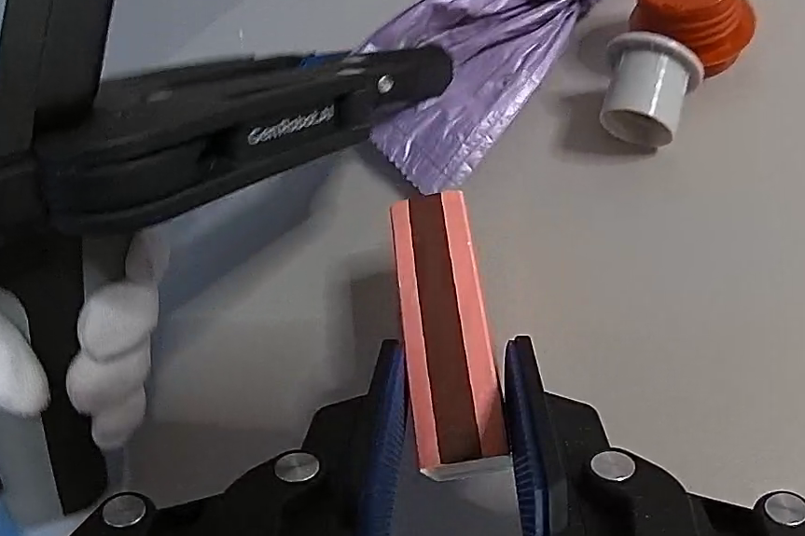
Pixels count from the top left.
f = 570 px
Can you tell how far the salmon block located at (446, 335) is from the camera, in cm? Approximately 11.9 centimeters.
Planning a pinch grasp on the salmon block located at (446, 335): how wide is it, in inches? Approximately 0.7 inches.
